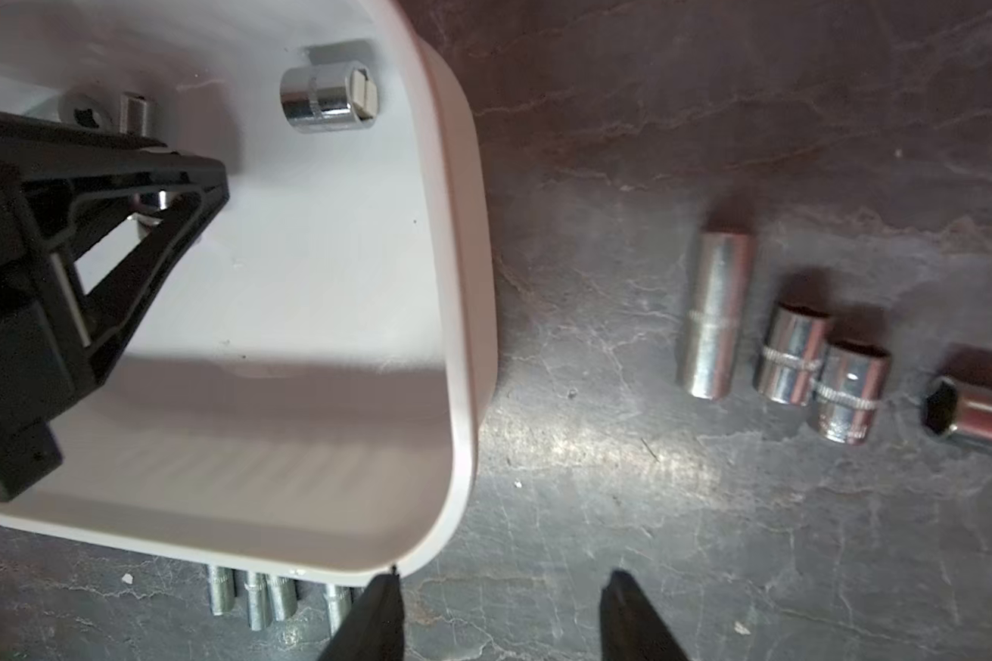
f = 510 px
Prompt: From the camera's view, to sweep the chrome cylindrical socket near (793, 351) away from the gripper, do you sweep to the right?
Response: Yes

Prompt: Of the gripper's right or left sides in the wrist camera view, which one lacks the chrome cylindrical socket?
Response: Left

